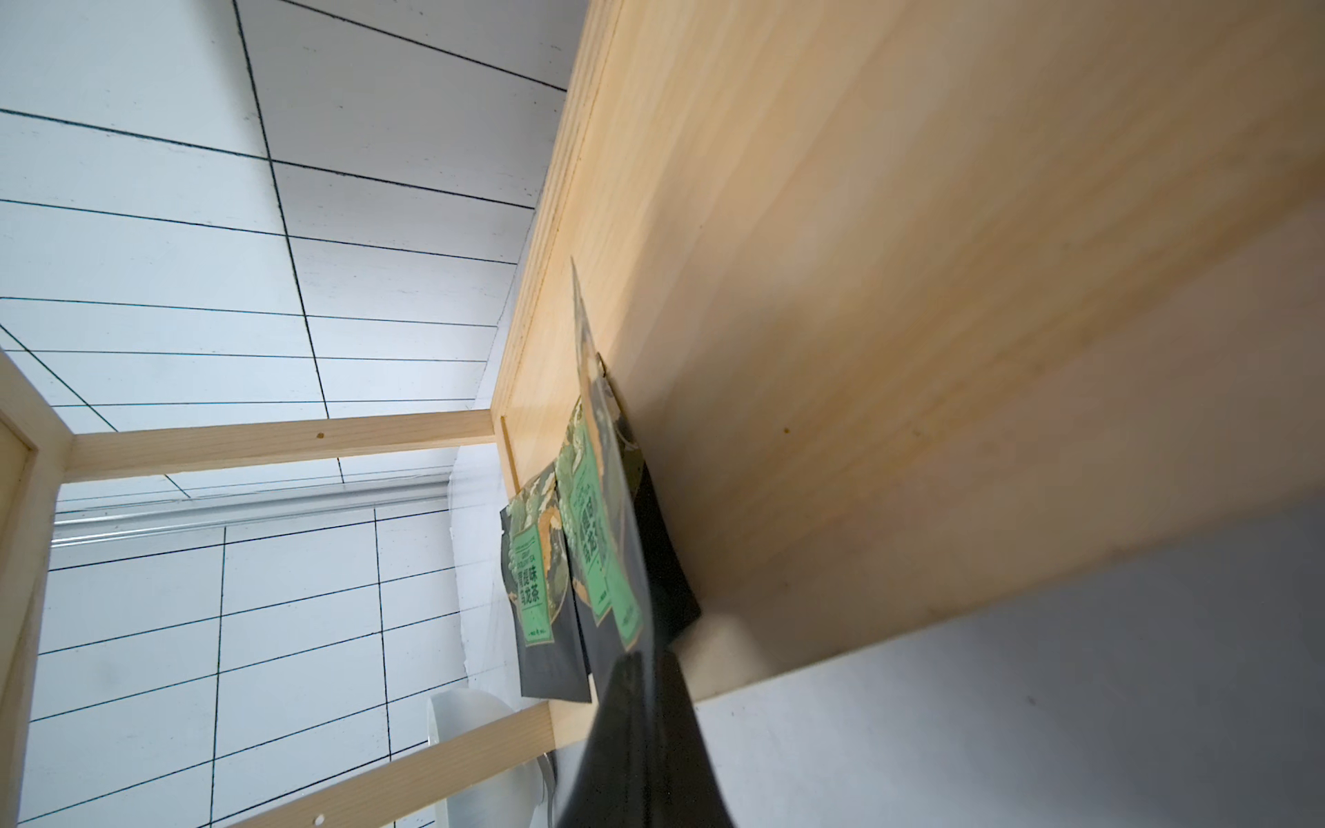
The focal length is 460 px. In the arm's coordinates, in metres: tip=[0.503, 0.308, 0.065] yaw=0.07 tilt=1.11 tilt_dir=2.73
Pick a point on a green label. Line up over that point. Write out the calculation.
Green label: pixel (526, 550)
Going straight down, the gripper lands at: (802, 627)
Error right in the image ≈ -0.153 m
Error up in the image ≈ -0.018 m, after correcting for the viewing angle (in raw pixels, the point is above the landing spot)
Image right, in the arm's axes = (cos(yaw), sin(yaw)) = (cos(0.07), sin(0.07)) = (0.998, 0.070)
Image up, in the arm's axes = (-sin(yaw), cos(yaw)) = (-0.070, 0.998)
Move = error right * image right + error up * image up = -0.153 * (0.998, 0.070) + (-0.018) * (-0.070, 0.998) = (-0.151, -0.029) m
New position = tip + move = (0.503, 0.308) + (-0.151, -0.029) = (0.352, 0.279) m
Distance to move = sqrt((-0.151)^2 + (-0.029)^2) = 0.154 m
Lined up already (within 0.02 m)? 0.154 >= 0.02, so no
